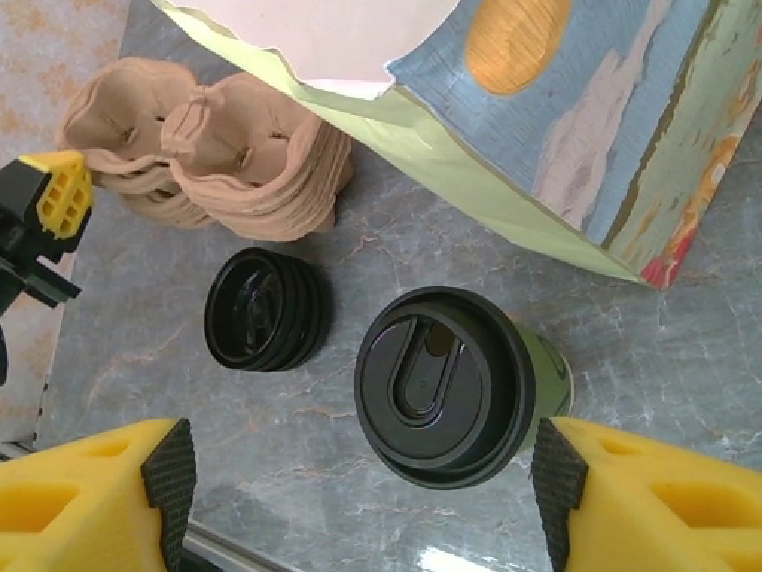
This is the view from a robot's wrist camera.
In the direction the fingers point, how far is the black lid at (x=445, y=385) ahead of the jaws?
About 0.123 m
how much left or right till im lined up with the black lid at (x=445, y=385)
Right 0.036 m
